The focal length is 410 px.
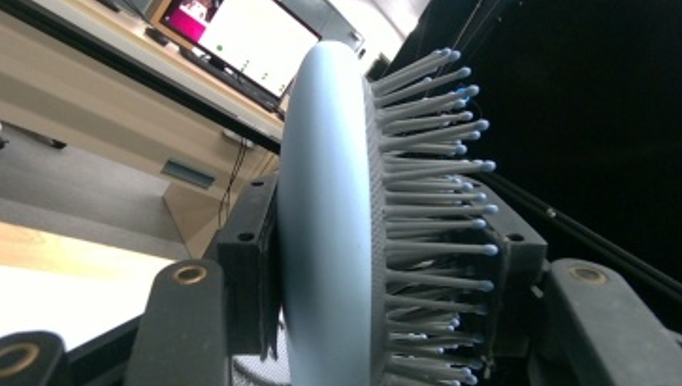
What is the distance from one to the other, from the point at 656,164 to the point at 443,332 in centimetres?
134.5

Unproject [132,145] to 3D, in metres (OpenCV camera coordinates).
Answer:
(-0.735, -0.166, 1.400)

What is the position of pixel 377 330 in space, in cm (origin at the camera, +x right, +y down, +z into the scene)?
(0.7, 2.6, 7.8)

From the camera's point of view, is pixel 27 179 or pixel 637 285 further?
pixel 27 179

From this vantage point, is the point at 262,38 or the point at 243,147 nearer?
the point at 243,147

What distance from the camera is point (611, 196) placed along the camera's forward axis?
119.1cm

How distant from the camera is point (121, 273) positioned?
0.45 metres

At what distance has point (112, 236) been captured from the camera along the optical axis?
158.4cm

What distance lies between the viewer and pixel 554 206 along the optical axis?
1.28m

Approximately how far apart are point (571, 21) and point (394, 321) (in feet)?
5.28

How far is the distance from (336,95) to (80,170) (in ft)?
7.05

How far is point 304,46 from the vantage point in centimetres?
186.1

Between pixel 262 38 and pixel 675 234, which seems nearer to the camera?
pixel 675 234

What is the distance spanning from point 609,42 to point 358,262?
153.4 cm

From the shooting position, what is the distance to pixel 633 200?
3.783 ft

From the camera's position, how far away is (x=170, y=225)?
1959 millimetres

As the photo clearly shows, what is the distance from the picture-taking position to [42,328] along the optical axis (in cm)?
31.0
